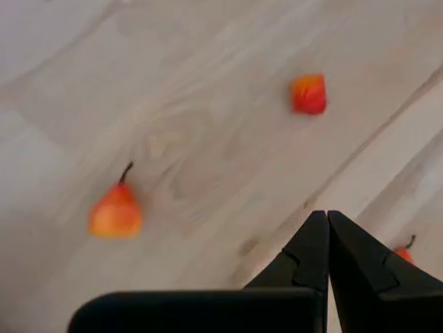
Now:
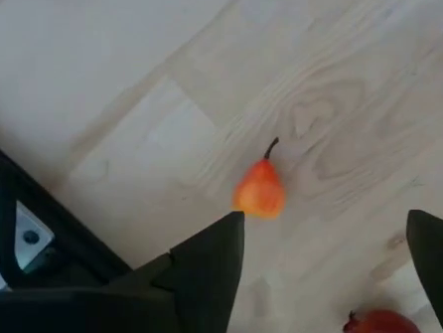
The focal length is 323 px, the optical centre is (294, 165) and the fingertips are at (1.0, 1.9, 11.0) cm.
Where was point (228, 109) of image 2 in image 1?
[79, 137]
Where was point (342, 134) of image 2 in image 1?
[193, 157]
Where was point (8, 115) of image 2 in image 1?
out of view
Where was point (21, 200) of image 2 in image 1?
out of view
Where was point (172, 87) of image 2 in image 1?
[12, 115]
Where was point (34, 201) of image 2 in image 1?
out of view
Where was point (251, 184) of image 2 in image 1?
[107, 207]
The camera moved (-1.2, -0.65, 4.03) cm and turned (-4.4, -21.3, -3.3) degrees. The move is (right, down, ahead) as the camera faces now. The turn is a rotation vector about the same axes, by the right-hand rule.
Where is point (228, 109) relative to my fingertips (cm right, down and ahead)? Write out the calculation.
Match in image 1: (79, 137)
Lens distortion: small
With the camera's turn undone = (79, 137) rotated by (4.4, 21.3, 3.3) degrees = (224, 110)
Parallax in x = 224 - 228 = -4 px, too small to triangulate
Estimated depth: about 19.9 cm
Right of the camera = (x - centre x) * depth / focal length = (228 - 294) * 19.9 / 323 = -4.1 cm
Down from the camera = (y - centre y) * depth / focal length = (109 - 165) * 19.9 / 323 = -3.5 cm
From the fingertips = (right, down, depth) - fingertips = (-4.1, -3.5, 19.9) - (1.0, 1.9, 11.0) = (-5.1, -5.4, 8.9) cm
If I closed now, would that point be between the fingertips? no
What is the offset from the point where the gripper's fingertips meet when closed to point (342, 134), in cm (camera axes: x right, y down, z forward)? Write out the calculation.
Match in image 1: (193, 157)
Lens distortion: small
With the camera's turn undone = (193, 157) rotated by (4.4, 21.3, 3.3) degrees = (317, 131)
Parallax in x = 317 - 342 = -25 px
Pixels from centre = 317 - 294 = 23 px
Depth = (focal length * move right - pixels from centre * move ahead) / parallax = (323 * (-1.2) - 23 * 4.03) / (-25) = (-387.6 - 92.69) / (-25) = -480.29 / (-25) = 19.2 cm
Right of the camera = (x - centre x) * depth / focal length = (342 - 294) * 19.2 / 323 = 2.9 cm
Down from the camera = (y - centre y) * depth / focal length = (134 - 165) * 19.2 / 323 = -1.8 cm
From the fingertips = (right, down, depth) - fingertips = (2.9, -1.8, 19.2) - (1.0, 1.9, 11.0) = (1.9, -3.7, 8.2) cm
If I closed now, would that point be between the fingertips? no
